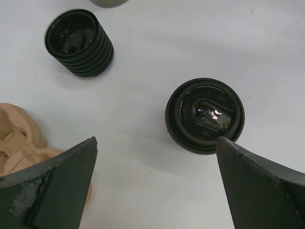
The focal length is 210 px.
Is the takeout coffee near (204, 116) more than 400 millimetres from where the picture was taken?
no
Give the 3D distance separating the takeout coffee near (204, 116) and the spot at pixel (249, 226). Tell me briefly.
About 137 millimetres apart.
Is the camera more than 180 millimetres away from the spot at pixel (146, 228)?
yes
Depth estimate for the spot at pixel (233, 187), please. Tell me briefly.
115 millimetres, roughly.
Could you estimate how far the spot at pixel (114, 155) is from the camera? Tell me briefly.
335 millimetres, roughly.
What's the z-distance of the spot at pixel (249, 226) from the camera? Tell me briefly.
95 millimetres.
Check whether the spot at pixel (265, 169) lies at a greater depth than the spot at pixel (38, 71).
no
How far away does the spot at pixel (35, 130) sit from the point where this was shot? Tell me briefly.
Somewhere near 308 millimetres.
